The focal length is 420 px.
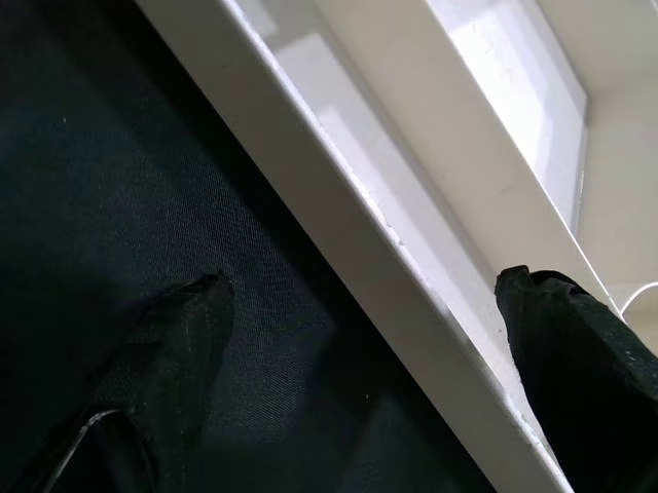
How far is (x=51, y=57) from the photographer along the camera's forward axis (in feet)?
0.32

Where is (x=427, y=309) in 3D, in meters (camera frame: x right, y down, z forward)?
(0.024, 0.016, 0.099)

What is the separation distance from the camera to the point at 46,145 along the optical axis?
0.10 m

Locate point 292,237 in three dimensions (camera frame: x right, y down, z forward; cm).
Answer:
(-0.9, -0.1, 11.6)

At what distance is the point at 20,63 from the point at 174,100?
1.29 inches

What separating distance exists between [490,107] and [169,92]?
0.10 metres

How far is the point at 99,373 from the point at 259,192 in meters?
0.07

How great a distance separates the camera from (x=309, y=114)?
0.09 metres

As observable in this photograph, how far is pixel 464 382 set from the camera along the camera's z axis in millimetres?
106

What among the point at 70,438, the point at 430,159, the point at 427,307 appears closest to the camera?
the point at 70,438

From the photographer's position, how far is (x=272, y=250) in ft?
0.37

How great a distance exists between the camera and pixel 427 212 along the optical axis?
16.5cm

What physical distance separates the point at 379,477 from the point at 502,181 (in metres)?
0.11

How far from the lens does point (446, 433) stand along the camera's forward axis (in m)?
0.14

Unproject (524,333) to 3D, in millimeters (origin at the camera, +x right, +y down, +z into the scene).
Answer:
(41, 19, 87)

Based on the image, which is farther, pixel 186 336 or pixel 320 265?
pixel 320 265

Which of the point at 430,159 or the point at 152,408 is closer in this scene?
the point at 152,408

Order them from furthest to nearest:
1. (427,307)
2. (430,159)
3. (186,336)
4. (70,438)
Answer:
(430,159), (427,307), (186,336), (70,438)

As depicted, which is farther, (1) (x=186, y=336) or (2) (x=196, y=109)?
(2) (x=196, y=109)

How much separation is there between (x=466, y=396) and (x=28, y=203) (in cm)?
11.4

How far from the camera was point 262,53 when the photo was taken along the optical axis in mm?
84

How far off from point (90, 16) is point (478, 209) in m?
0.14

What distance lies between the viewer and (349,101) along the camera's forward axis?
0.15 meters
